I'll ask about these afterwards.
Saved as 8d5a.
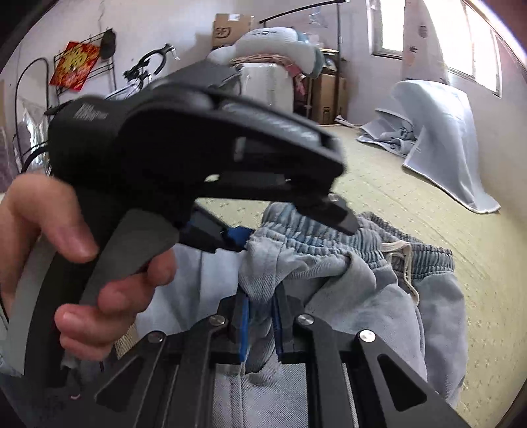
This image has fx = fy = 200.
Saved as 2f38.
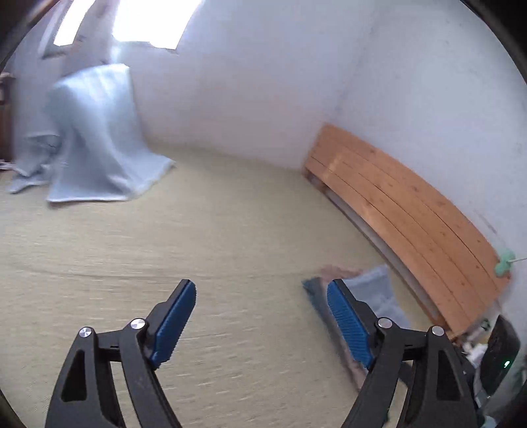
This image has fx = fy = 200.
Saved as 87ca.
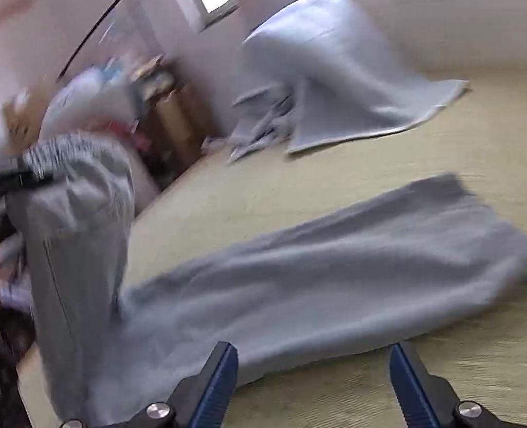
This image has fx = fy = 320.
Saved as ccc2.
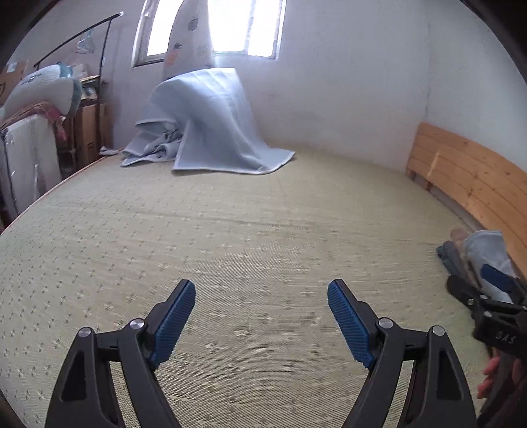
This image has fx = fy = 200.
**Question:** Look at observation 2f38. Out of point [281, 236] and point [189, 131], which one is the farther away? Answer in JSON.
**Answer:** {"value": "point [189, 131]"}

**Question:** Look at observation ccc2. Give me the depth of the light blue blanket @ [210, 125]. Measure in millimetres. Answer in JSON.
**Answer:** {"value_mm": 747}

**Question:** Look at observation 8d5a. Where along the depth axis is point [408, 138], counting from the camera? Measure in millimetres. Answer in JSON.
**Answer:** {"value_mm": 718}

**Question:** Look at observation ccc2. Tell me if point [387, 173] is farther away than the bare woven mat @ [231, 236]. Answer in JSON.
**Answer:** {"value": true}

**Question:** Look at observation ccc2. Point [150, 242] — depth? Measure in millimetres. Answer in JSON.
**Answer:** {"value_mm": 359}

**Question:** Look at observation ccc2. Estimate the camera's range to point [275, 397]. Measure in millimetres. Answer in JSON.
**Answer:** {"value_mm": 170}

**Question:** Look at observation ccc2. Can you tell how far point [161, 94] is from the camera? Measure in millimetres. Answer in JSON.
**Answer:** {"value_mm": 748}

